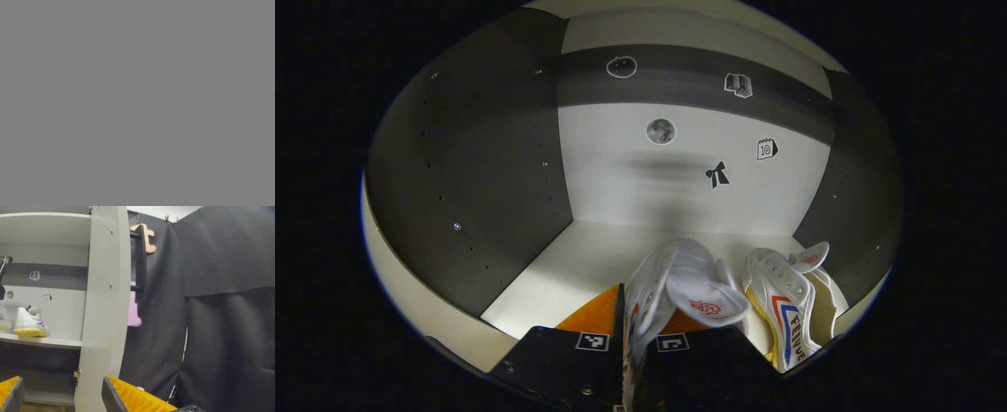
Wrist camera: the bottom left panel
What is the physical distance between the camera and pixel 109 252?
0.256m

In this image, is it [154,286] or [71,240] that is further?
[154,286]

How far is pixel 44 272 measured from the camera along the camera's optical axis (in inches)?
26.29

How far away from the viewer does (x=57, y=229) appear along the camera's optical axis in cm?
52.1

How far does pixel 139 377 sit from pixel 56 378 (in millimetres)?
733

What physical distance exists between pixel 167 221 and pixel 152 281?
65.6 centimetres

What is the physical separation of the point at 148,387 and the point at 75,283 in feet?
3.256

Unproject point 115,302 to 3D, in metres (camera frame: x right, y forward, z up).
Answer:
(-0.028, 0.216, 0.010)

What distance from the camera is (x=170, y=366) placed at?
1197 millimetres

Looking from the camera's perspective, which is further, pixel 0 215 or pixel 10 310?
pixel 10 310

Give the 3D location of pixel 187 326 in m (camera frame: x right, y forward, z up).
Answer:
(0.394, 1.218, -0.138)

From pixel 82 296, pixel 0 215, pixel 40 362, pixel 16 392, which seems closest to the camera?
pixel 16 392

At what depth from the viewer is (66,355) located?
615mm

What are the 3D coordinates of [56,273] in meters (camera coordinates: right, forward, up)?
(-0.368, 0.693, 0.197)

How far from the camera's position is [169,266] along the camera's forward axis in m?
1.200

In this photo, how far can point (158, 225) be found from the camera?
1214 mm

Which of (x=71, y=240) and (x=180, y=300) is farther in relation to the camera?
(x=180, y=300)

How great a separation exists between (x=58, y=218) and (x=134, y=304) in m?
0.746

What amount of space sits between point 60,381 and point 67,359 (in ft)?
0.472

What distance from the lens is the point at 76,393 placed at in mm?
394

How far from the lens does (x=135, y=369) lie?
3.611ft

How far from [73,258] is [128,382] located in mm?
975

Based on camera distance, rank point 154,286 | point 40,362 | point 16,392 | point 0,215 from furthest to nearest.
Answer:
point 154,286
point 40,362
point 0,215
point 16,392
